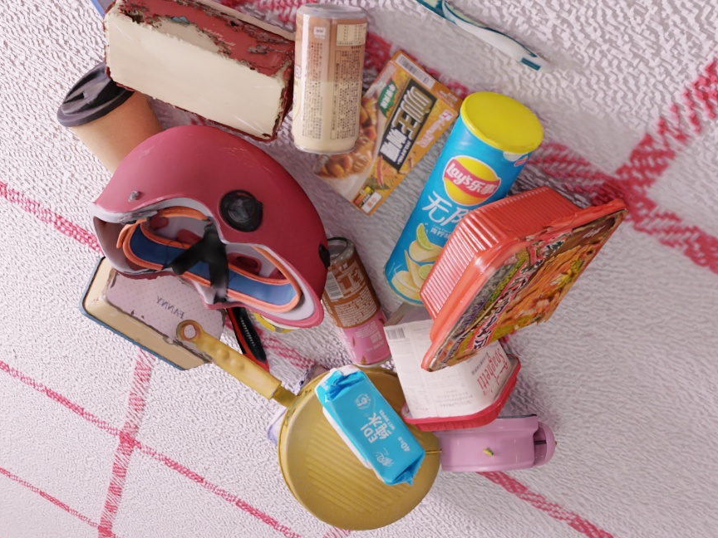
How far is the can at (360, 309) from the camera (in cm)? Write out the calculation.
Edge pixels: (328, 238), (380, 364)
Actual size across the view ≈ 14.9 cm
Size in pixels = √((380 − 328)² + (364 − 238)²) = 136 px
Focal length ≈ 760 px
Depth = focal length × actual size ÷ size in pixels = 760 × 14.9 ÷ 136 = 83.3 cm
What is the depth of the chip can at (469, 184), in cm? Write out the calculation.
Edge pixels: (516, 101), (391, 290)
Actual size across the view ≈ 20.6 cm
Size in pixels = √((516 − 391)² + (290 − 101)²) = 227 px
Depth = focal length × actual size ÷ size in pixels = 760 × 20.6 ÷ 227 = 69.0 cm
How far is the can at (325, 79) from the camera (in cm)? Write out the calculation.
Edge pixels: (331, 3), (327, 154)
Actual size across the view ≈ 12.8 cm
Size in pixels = √((331 − 327)² + (154 − 3)²) = 151 px
Depth = focal length × actual size ÷ size in pixels = 760 × 12.8 ÷ 151 = 64.4 cm
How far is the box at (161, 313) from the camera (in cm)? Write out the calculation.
Edge pixels: (95, 266), (219, 336)
Actual size across the view ≈ 17.3 cm
Size in pixels = √((219 − 95)² + (336 − 266)²) = 142 px
Depth = focal length × actual size ÷ size in pixels = 760 × 17.3 ÷ 142 = 92.6 cm
